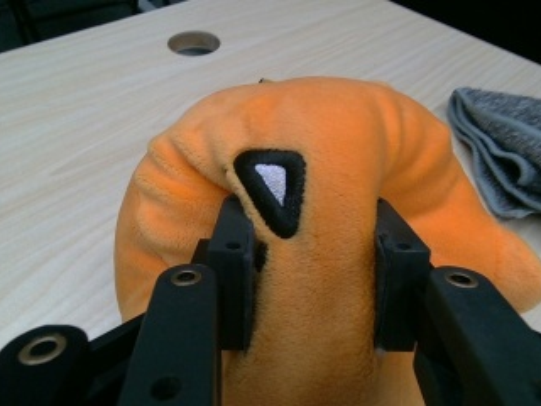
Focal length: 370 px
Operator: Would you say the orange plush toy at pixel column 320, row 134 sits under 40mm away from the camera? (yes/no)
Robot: no
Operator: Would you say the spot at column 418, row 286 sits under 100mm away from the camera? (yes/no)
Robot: yes
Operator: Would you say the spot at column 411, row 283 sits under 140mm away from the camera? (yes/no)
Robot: yes
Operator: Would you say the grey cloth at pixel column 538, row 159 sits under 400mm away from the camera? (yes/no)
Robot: yes
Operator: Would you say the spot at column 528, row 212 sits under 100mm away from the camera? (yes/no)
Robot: no
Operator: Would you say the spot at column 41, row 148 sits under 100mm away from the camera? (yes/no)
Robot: no
